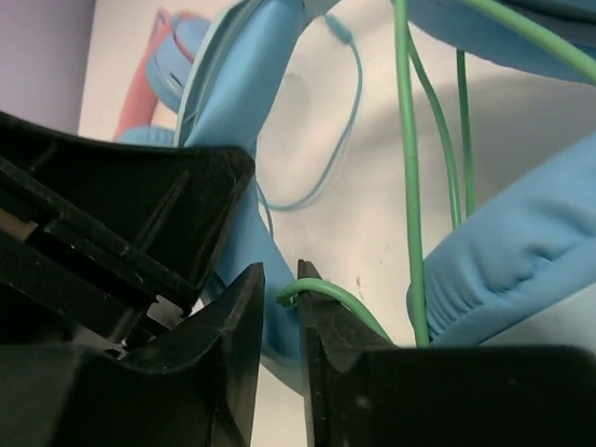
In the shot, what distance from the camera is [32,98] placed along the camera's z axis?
58.1 centimetres

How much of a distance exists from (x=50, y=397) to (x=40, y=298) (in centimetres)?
8.3

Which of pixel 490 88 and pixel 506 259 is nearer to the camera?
pixel 506 259

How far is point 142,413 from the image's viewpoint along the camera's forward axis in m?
0.05

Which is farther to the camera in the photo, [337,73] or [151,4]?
[151,4]

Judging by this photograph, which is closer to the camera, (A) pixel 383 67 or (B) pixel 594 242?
(B) pixel 594 242

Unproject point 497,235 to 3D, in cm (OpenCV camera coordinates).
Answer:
(3.9, 0.2, 8.2)

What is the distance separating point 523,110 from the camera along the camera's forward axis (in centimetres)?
21.0

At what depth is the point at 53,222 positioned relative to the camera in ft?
0.39

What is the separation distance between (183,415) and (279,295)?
0.09m

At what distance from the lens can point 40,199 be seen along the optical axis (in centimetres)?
11.6

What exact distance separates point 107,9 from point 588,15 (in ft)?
1.97

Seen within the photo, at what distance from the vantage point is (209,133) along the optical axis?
0.17 metres

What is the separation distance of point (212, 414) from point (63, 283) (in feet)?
0.18

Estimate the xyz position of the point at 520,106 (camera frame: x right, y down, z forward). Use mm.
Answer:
(111, -59, 211)

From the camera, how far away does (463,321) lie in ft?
0.29

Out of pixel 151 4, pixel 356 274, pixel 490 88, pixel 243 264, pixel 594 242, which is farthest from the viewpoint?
pixel 151 4

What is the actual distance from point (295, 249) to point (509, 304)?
0.21 meters

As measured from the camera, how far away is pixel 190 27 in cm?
29.2

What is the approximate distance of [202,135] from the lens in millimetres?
174

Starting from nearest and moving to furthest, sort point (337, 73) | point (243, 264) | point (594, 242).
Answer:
1. point (594, 242)
2. point (243, 264)
3. point (337, 73)

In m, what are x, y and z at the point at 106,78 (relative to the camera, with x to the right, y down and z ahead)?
(-0.240, -0.182, 0.526)

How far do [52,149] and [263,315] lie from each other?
8.5 cm
